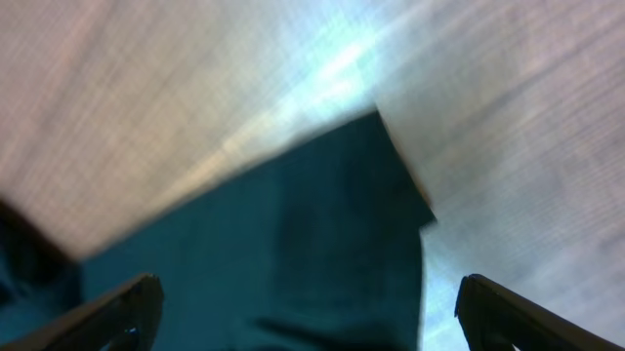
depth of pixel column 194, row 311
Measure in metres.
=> Roughly 0.234 metres from the viewpoint.
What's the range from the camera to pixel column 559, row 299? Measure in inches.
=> About 6.9 inches.
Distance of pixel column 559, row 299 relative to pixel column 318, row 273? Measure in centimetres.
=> Looks like 13.7 centimetres.
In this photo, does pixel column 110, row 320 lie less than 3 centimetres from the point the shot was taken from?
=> no
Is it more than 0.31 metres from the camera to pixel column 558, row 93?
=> no
